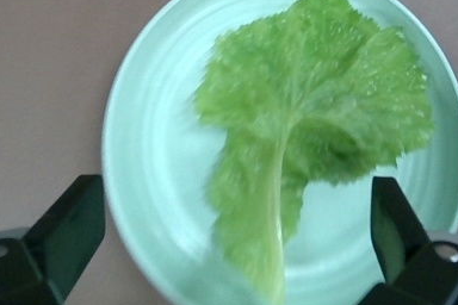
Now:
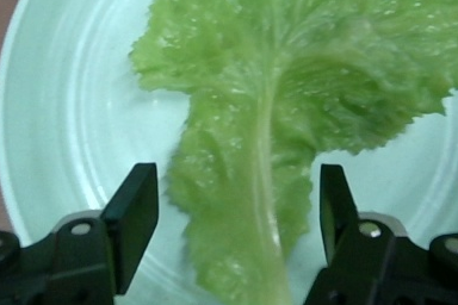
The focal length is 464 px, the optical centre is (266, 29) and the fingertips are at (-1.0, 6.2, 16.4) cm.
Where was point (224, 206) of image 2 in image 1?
[245, 210]
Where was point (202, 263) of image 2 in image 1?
[226, 247]
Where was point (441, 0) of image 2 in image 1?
[405, 89]
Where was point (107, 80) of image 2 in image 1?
[172, 112]
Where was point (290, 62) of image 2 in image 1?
[300, 120]
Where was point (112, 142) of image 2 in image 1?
[171, 156]
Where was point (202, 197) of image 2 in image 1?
[230, 202]
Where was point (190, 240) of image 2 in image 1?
[218, 230]
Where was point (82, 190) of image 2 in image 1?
[150, 185]
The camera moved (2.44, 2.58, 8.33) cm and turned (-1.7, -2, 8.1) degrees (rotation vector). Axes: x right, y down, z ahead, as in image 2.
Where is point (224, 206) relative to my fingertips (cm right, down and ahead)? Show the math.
Match in image 1: (245, 210)
Lens distortion: small
Corrected for the turn = (245, 210) rotated by (1.7, 2, -8.1) degrees = (286, 194)
Disparity in x = 286 − 224 = 62 px
Pixels from centre = 286 − 266 = 20 px
Depth = (focal length × move right − pixels from centre × move ahead) / disparity = (464 × 2.44 − 20 × 8.33) / 62 = (1132.16 − 166.6) / 62 = 965.56 / 62 = 15.6 cm
Right of the camera = (x − centre x) × depth / focal length = (224 − 266) × 15.6 / 464 = -1.4 cm
Down from the camera = (y − centre y) × depth / focal length = (206 − 29) × 15.6 / 464 = 6.0 cm
Offset = (right, down, depth) − fingertips = (-1.4, 6.0, 15.6) − (-1.0, 6.2, 16.4) = (-0.4, -0.2, -0.8) cm
Between the fingers? yes
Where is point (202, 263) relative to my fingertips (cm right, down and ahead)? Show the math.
Match in image 1: (226, 247)
Lens distortion: small
Corrected for the turn = (226, 247) rotated by (1.7, 2, -8.1) degrees = (272, 232)
Disparity in x = 272 − 202 = 70 px
Pixels from centre = 272 − 266 = 6 px
Depth = (focal length × move right − pixels from centre × move ahead) / disparity = (464 × 2.44 − 6 × 8.33) / 70 = (1132.16 − 49.98) / 70 = 1082.18 / 70 = 15.5 cm
Right of the camera = (x − centre x) × depth / focal length = (202 − 266) × 15.5 / 464 = -2.1 cm
Down from the camera = (y − centre y) × depth / focal length = (263 − 29) × 15.5 / 464 = 7.8 cm
Offset = (right, down, depth) − fingertips = (-2.1, 7.8, 15.5) − (-1.0, 6.2, 16.4) = (-1.1, 1.6, -0.9) cm
Between the fingers? maybe
